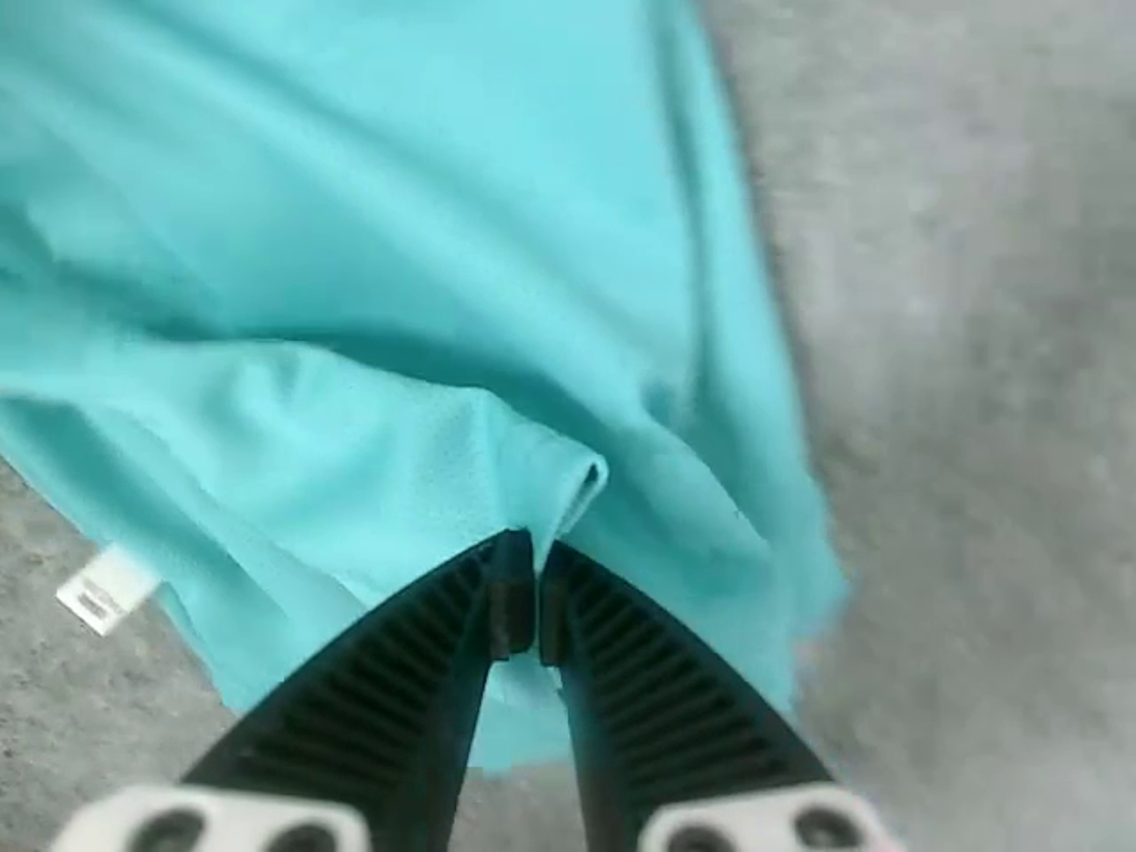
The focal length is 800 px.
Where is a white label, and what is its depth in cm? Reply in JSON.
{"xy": [98, 595], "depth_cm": 19.4}
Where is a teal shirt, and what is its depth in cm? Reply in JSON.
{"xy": [355, 267], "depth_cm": 15.1}
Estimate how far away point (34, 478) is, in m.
0.17
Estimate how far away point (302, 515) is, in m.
0.15
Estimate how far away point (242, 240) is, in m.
0.15
